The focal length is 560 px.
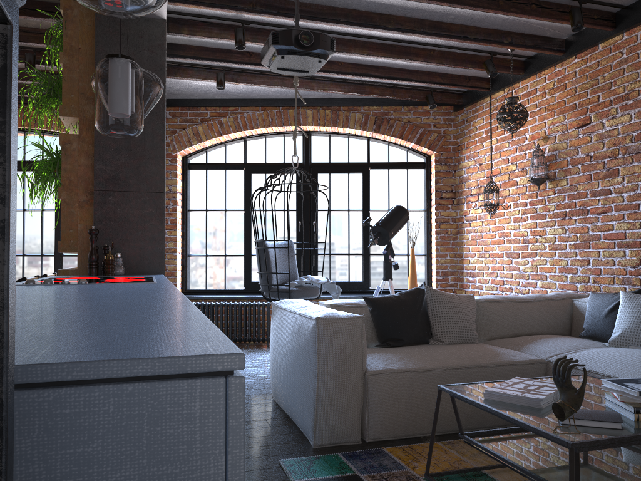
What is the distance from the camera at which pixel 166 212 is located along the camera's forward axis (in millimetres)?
6233

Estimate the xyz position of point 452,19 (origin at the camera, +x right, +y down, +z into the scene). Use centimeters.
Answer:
(99, -169, 417)

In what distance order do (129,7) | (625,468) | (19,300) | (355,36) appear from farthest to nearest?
(355,36), (625,468), (129,7), (19,300)

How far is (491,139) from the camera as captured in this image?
5137 millimetres

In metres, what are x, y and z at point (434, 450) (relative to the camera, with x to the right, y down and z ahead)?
(0.55, 1.00, 2.68)

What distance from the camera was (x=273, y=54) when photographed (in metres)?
3.45

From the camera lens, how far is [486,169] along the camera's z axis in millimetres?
5668

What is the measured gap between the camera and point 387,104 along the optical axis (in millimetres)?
6216

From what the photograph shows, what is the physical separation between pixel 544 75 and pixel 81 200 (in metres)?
3.90

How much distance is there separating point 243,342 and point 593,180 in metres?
3.85

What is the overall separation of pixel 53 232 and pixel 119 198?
134 ft

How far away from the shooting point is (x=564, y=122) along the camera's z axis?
4.62m

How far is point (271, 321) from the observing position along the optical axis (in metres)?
3.63

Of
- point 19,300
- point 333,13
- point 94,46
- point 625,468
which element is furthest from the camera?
point 333,13

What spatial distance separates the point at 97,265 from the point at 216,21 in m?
2.15

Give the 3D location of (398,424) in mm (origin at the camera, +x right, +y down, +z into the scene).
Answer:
(399, 922, 2842)

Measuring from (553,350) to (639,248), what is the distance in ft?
4.00

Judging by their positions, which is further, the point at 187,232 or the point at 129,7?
the point at 187,232

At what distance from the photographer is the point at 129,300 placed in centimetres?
129

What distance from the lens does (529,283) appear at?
5024 millimetres

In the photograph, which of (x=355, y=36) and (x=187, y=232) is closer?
(x=355, y=36)

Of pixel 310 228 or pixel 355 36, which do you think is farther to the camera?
pixel 310 228

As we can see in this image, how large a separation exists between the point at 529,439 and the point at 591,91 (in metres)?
3.13
